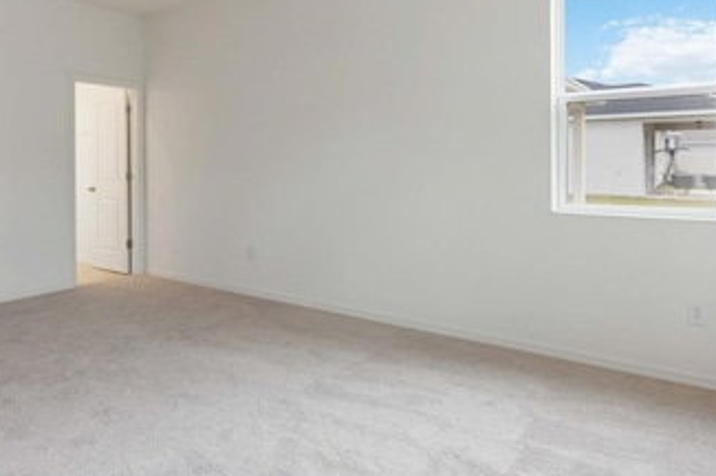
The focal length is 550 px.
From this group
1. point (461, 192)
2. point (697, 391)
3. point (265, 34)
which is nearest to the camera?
point (697, 391)

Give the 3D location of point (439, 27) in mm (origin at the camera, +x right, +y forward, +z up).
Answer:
(560, 3881, 1520)

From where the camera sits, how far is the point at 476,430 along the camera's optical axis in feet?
9.22

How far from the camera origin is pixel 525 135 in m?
3.69

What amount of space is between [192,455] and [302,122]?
2951 millimetres

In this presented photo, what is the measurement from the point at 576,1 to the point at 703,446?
2.50 m

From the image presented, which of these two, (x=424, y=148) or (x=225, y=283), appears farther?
(x=225, y=283)

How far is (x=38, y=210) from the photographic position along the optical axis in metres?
4.85

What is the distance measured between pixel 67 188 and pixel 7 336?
1.77 metres

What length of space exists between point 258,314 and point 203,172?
163 cm

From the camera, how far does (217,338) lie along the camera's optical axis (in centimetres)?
396

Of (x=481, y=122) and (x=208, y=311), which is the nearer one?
(x=481, y=122)

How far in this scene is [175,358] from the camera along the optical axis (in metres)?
3.54

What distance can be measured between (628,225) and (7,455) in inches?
134

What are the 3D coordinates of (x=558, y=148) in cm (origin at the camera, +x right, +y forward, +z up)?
(124, 366, 60)

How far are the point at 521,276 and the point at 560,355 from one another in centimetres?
52

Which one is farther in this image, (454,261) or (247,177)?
(247,177)

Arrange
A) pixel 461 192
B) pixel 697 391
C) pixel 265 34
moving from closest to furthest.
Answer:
pixel 697 391, pixel 461 192, pixel 265 34

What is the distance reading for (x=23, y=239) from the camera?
4784 mm

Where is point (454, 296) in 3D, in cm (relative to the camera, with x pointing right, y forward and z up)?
(64, 412, -37)

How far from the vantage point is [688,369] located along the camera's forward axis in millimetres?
3437

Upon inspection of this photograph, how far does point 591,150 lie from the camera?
3645 millimetres

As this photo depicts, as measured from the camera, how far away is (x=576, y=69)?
3.59 metres
